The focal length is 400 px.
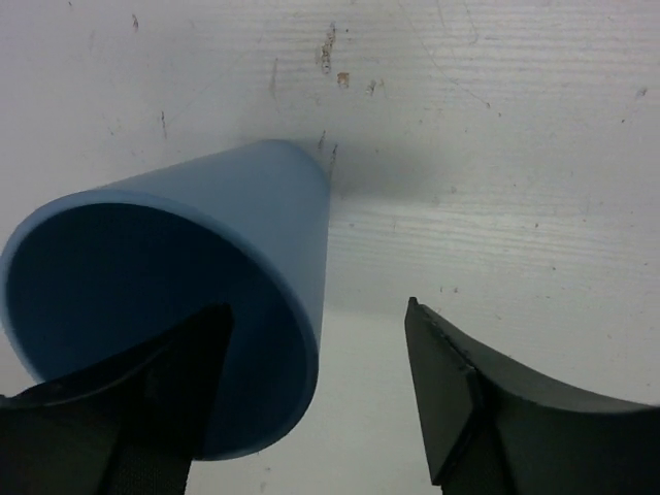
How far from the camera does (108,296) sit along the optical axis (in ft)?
0.442

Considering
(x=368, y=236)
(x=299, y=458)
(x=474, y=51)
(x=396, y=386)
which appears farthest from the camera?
(x=299, y=458)

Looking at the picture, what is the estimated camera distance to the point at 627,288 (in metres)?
0.217

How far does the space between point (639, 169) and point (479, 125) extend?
0.080m

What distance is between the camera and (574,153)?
0.625ft

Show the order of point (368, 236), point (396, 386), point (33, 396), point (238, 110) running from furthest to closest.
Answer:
1. point (396, 386)
2. point (368, 236)
3. point (238, 110)
4. point (33, 396)

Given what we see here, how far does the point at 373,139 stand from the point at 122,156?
5.53 inches

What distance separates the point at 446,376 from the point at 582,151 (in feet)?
0.478

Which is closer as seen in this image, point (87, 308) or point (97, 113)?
point (87, 308)

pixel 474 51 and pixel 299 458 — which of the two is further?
pixel 299 458

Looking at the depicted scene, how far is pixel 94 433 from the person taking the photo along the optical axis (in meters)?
0.074

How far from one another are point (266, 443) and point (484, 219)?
15.5 centimetres

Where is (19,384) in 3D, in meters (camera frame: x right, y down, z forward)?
(-0.260, 0.109, 0.325)

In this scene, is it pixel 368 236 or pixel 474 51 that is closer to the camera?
pixel 474 51

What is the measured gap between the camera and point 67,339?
11.7cm

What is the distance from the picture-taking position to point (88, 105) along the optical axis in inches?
8.39

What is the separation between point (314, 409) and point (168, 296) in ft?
0.557

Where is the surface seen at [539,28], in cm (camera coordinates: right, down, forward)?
(8.7, -9.5, 17.1)

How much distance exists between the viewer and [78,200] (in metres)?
0.084

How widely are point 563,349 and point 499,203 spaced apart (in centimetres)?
10.4

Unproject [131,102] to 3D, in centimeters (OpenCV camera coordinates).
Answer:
(-10.8, -7.8, 20.9)

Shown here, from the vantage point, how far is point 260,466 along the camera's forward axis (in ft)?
1.085

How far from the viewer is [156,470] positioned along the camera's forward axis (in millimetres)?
96
